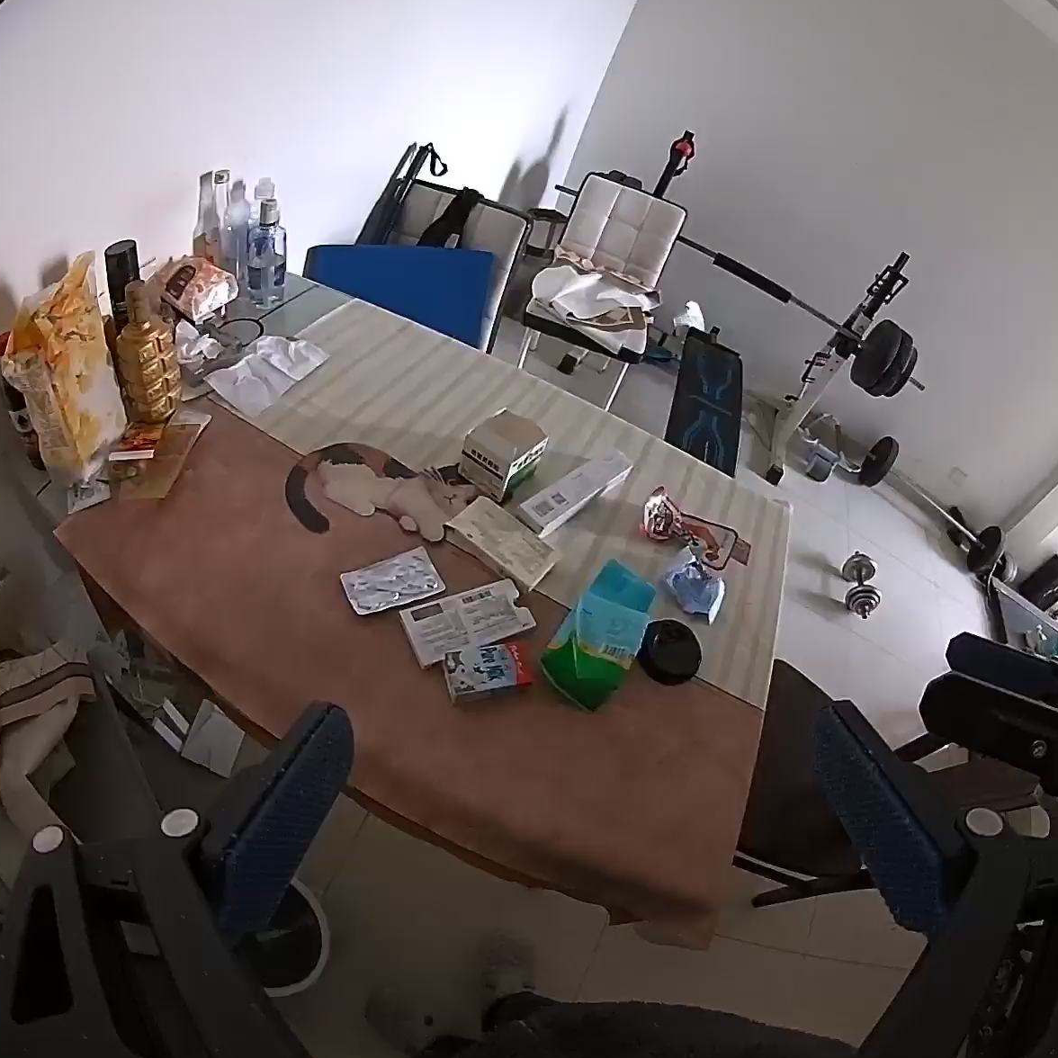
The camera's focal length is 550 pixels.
Prompt: After releasing the blue crumpled wrapper at <696, 586>, which way in the camera image should the wrist move to get to the gold bottle at <147, 356>, left or right?
Response: left

Prompt: If I'm facing the camera, should I look to my right or left of the printed card at <465, 622> to find the black lid?
Response: left

Prompt: Panning a tight window horizontally from the blue crumpled wrapper at <696, 586> toward the gold bottle at <147, 356>: is that a pan to the left or right?
Response: left

Prompt: If the robot clears objects from left to right in the image, which does it pick first, the blister pack or the red snack wrapper at <659, 515>?
Response: the blister pack

Prompt: Pulling a string tight with the blister pack as the anchor and the red snack wrapper at <659, 515> as the far end, which way does it stretch in the image, right or left?
Response: right

